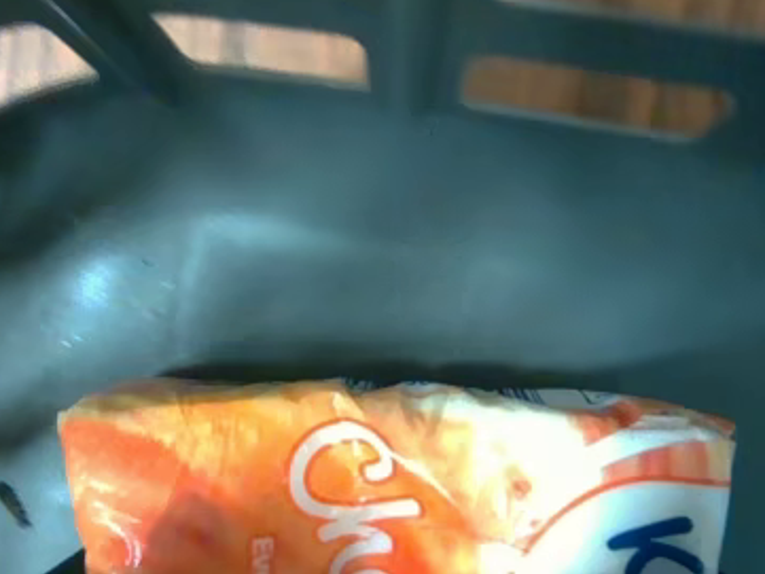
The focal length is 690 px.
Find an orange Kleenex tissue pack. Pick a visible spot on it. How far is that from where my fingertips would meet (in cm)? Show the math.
Where the fingertips would meet: at (378, 559), depth ≈ 9.5 cm
Orange Kleenex tissue pack: at (405, 539), depth ≈ 6.7 cm
Ahead = object depth − fingertip depth = 6.7 − 9.5 = -2.8 cm
Right of the fingertips ≈ 0.3 cm
Down from the fingertips ≈ -1.2 cm
Straight-line distance = √(ahead² + right² + down²) = √((-2.8)² + 0.3² + (-1.2)²) = 3.1 cm
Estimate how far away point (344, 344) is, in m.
0.096
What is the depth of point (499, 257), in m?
0.093
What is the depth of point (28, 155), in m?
0.090
